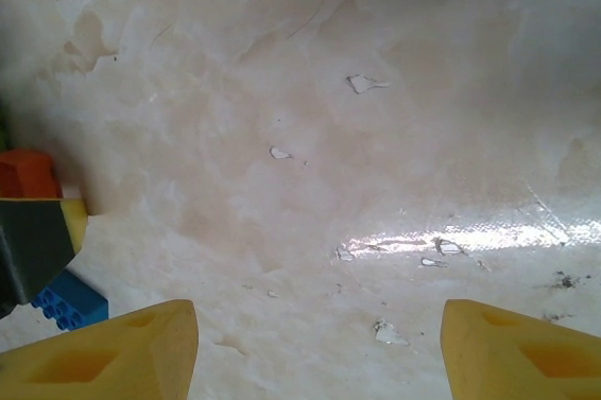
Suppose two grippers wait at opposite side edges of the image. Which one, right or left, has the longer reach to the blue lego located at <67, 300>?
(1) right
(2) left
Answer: 1
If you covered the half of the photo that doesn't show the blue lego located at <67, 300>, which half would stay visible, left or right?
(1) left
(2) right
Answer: 1
